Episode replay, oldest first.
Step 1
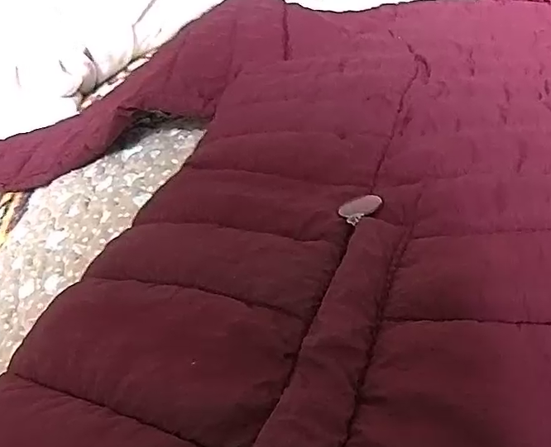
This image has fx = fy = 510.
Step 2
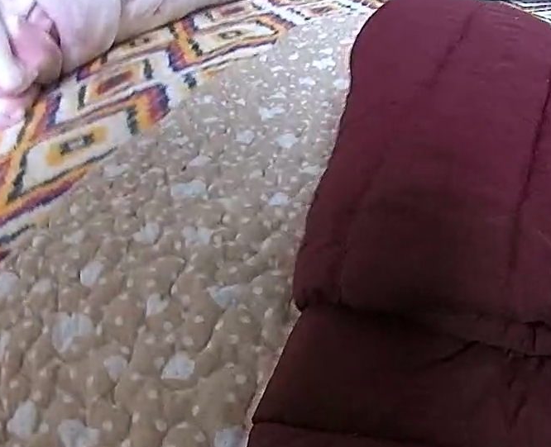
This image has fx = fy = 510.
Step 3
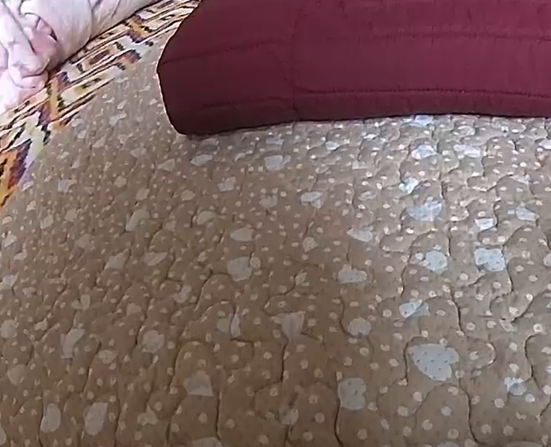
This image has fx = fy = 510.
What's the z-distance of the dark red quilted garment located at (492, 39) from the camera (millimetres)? 271 millimeters.
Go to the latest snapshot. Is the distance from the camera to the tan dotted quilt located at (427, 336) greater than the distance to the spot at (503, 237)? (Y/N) N.
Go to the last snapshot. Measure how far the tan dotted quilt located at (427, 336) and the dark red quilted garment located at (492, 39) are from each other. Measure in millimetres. 189 millimeters.
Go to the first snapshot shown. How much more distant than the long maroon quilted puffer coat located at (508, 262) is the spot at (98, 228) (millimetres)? 154 millimeters.
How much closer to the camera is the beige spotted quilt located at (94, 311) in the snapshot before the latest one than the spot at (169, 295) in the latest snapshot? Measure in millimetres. 61 millimeters.
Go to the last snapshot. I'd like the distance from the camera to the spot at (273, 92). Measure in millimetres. 323 millimeters.
